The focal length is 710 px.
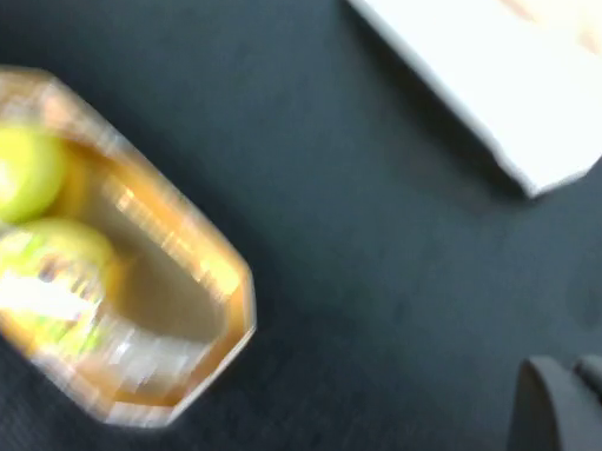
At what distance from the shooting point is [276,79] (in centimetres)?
44.8

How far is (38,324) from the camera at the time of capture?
0.342 metres

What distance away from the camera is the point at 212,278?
1.318 feet

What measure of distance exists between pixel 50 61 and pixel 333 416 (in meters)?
0.263

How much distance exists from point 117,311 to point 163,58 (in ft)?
0.521

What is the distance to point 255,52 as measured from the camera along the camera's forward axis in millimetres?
449

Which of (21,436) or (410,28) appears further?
(410,28)

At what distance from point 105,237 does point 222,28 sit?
0.154 m

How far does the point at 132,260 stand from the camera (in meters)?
0.394

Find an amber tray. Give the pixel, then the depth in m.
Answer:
[85, 286], 0.351 m

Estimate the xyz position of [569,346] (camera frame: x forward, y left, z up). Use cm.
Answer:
(44.6, -16.4, -7.4)

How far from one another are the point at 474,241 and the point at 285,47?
0.565ft

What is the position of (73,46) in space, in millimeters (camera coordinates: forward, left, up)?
(421, 136, 108)

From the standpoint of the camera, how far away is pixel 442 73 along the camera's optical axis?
45.9cm

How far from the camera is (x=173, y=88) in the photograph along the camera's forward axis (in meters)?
0.430

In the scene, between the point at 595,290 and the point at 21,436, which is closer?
the point at 21,436

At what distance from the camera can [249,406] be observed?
1.288 ft
